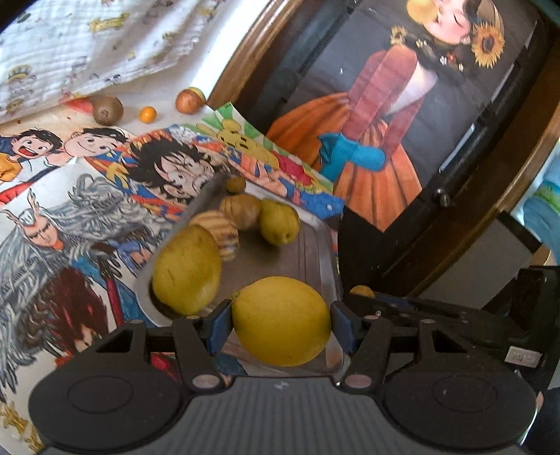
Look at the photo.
Operator: Plotting raw top-origin pixel (x, y) centers on a standard y-up chart, which point sits nearer the chart's bottom, the orange skirt or the large round yellow fruit seen at x=280, y=316?
Robot: The orange skirt.
Operator: If the camera photo were rotated 360 degrees, which side of the large round yellow fruit seen at x=280, y=316 would the orange skirt appear on: left or right?
Robot: Right.
Operator: Were the orange skirt and the large round yellow fruit seen at x=280, y=316 swapped, would the camera then see the orange skirt to the right or left of the large round yellow fruit seen at x=280, y=316?
Robot: Left.
Operator: If a printer prints this photo starting from its bottom edge, which of the large round yellow fruit seen at x=280, y=316 or the orange skirt gets printed first?
Robot: The large round yellow fruit.
